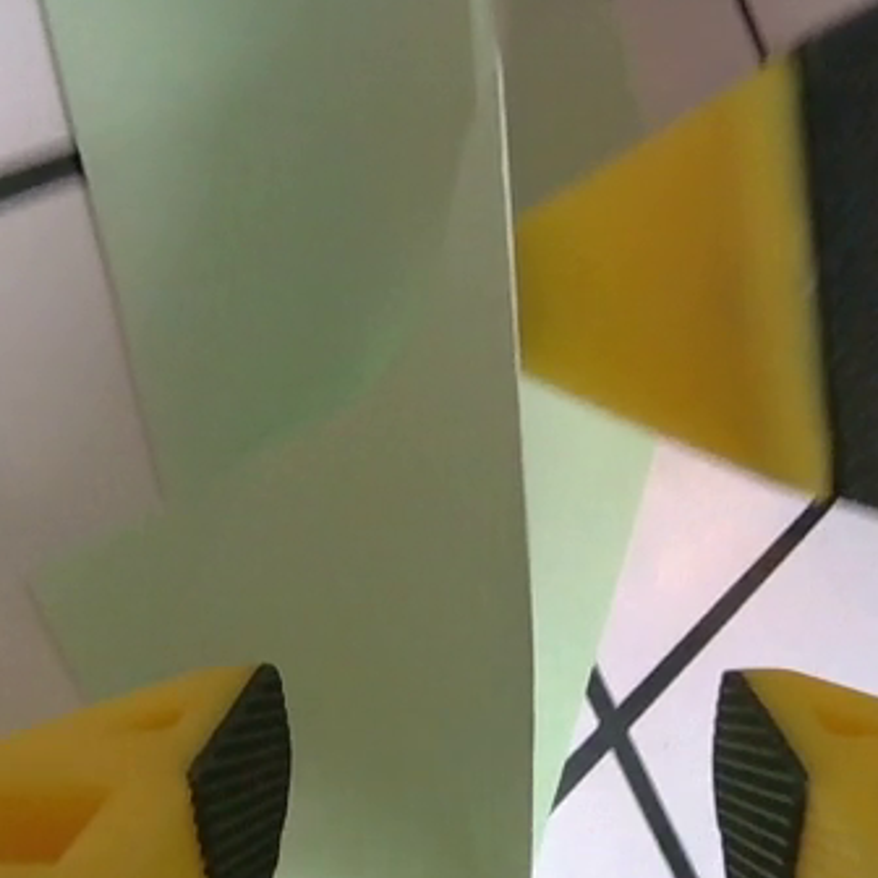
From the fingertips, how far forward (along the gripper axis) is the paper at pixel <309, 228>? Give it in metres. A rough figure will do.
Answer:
roughly 0.06 m
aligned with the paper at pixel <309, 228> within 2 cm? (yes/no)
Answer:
no
